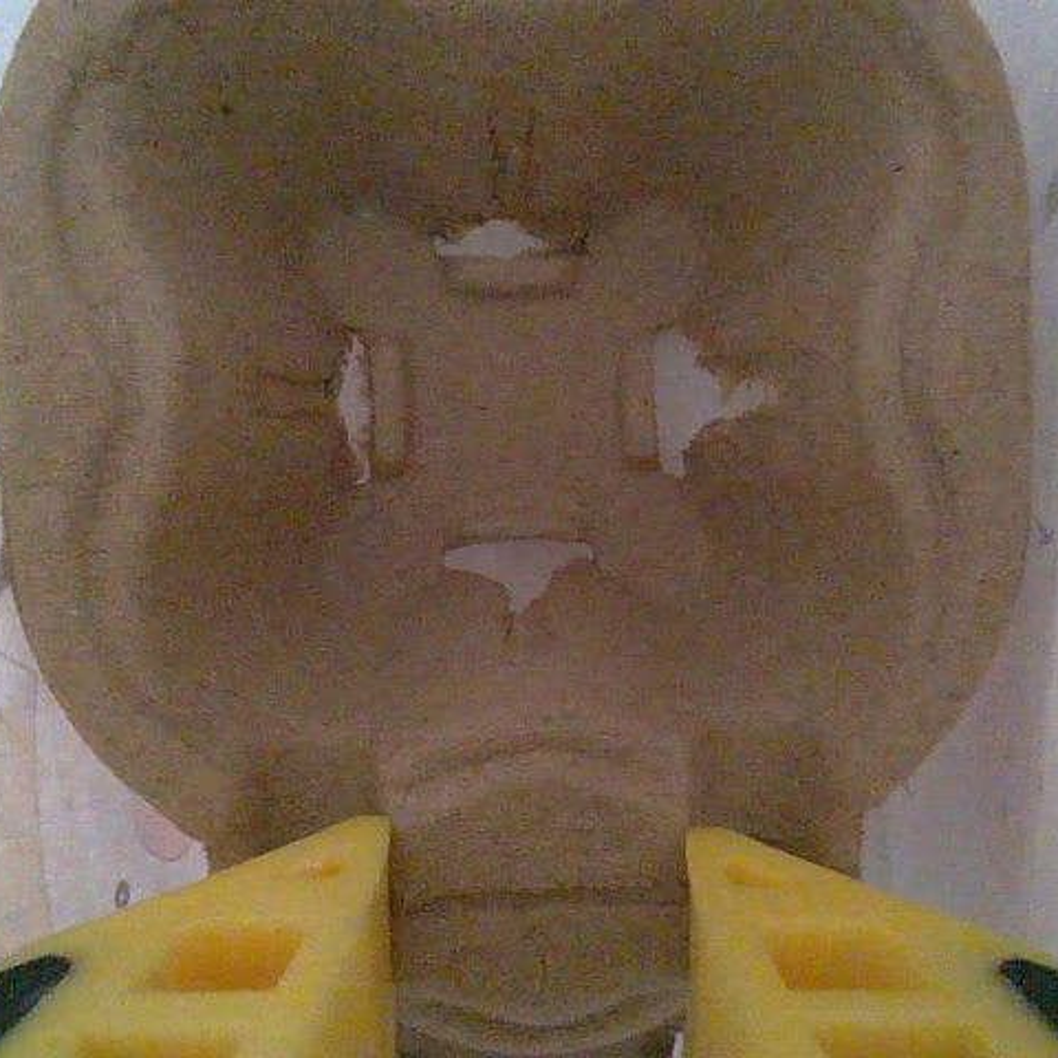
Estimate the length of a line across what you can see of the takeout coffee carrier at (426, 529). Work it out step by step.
Actual span ≈ 10.2 cm
Endpoints: (5, 529), (1028, 529)
Span in pixels = 1028 − 5 = 1023 px
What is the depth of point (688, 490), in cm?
12.3
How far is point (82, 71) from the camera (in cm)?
8.2
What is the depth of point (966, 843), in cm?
15.0
